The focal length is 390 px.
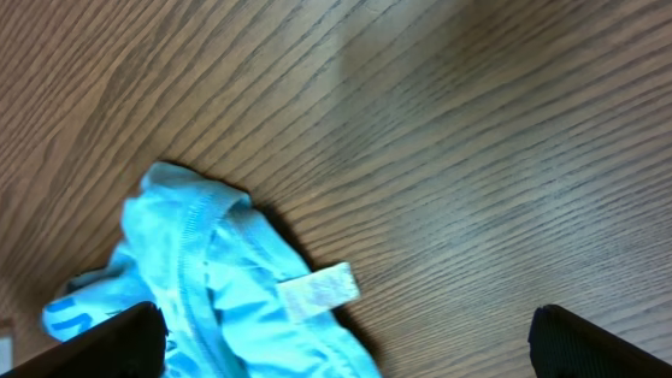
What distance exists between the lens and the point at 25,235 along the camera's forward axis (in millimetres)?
318

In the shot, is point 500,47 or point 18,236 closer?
point 500,47

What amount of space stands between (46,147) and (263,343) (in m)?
0.200

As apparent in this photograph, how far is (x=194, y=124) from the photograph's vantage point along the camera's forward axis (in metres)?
0.232

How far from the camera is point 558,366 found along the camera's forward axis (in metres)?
0.083

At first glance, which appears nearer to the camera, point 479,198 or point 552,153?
point 552,153

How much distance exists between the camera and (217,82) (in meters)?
0.215

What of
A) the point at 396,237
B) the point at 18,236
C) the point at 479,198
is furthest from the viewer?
the point at 18,236

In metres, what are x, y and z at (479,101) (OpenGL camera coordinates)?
(0.071, 0.043, -0.189)

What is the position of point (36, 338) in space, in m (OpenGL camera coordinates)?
(-0.295, -0.148, -0.393)

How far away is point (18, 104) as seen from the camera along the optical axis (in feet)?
0.833

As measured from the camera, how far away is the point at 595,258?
0.216 meters

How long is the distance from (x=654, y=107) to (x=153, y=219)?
0.275 metres

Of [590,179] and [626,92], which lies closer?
[626,92]

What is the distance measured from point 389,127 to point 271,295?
5.56 inches

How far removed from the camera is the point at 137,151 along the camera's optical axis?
0.251m

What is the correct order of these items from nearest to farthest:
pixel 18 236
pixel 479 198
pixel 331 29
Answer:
1. pixel 331 29
2. pixel 479 198
3. pixel 18 236

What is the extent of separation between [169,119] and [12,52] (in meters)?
0.102

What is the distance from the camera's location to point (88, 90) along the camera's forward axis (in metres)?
0.237

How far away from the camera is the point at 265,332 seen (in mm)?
280

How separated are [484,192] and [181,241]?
180 mm

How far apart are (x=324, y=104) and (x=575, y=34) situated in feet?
0.396

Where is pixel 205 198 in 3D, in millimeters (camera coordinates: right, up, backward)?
(-79, -5, -239)
